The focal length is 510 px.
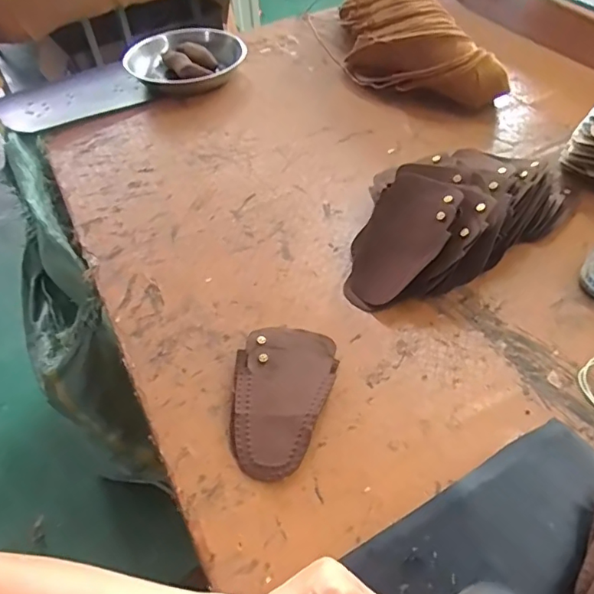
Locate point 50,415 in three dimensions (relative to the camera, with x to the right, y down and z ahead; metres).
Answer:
(-0.574, 0.275, 1.176)

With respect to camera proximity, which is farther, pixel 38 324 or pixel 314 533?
pixel 38 324

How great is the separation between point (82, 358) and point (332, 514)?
43.0cm

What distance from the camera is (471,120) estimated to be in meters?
0.756

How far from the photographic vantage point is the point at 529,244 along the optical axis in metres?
0.586

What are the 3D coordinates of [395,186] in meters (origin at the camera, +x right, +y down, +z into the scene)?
(0.109, -0.123, 0.561)

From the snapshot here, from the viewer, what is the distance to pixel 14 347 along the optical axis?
1.324 meters

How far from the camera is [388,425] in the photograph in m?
0.447

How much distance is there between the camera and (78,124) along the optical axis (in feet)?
2.615

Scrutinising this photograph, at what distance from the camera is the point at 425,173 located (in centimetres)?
55.6

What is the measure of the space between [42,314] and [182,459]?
1.525 feet

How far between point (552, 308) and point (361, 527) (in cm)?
30.1

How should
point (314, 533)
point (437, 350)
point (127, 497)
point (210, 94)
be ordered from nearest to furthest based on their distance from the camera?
1. point (314, 533)
2. point (437, 350)
3. point (210, 94)
4. point (127, 497)

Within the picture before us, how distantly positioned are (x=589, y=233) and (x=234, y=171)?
454 mm

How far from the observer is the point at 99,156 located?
74.2cm

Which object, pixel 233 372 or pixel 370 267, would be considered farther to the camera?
pixel 370 267

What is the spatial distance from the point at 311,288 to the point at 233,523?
0.252m

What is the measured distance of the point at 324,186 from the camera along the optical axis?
674mm

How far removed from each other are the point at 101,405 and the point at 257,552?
0.427 m

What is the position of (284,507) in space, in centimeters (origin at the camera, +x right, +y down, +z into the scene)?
(-1.0, 16.8, 40.3)

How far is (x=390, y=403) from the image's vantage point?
461 millimetres

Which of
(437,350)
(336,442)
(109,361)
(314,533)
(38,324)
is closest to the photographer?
(314,533)
